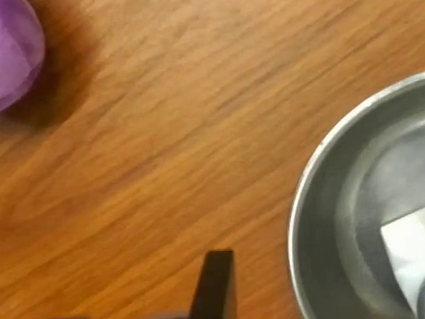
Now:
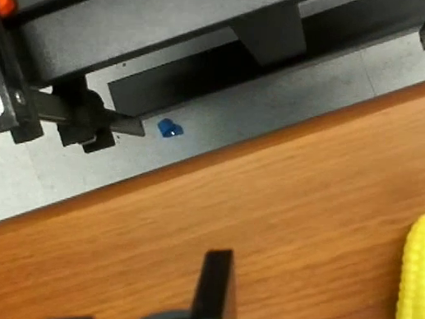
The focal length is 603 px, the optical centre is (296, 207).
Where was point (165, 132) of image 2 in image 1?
hidden
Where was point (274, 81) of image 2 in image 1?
out of view
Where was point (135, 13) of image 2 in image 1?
out of view
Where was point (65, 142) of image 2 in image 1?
out of view
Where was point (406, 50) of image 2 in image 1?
out of view
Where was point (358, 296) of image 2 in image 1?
out of view
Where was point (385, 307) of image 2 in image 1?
out of view
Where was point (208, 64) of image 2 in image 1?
out of view
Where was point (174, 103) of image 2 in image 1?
out of view
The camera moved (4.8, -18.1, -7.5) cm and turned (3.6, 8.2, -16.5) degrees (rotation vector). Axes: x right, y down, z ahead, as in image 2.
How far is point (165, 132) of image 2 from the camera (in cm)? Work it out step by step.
Match in image 1: hidden, so can't triangulate
Depth ≈ 104.9 cm
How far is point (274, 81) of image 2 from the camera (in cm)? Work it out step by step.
Match in image 1: out of view, so can't triangulate
Depth ≈ 102.5 cm
